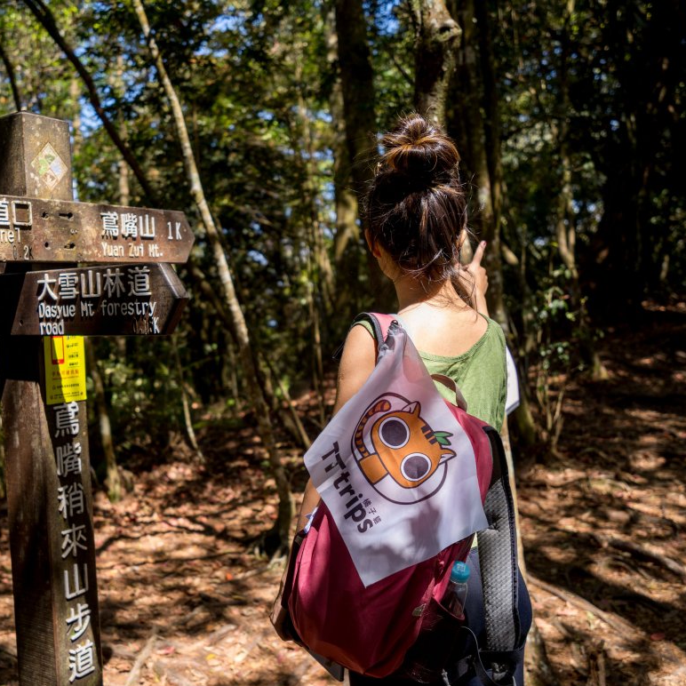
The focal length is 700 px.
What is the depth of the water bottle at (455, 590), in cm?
154.8
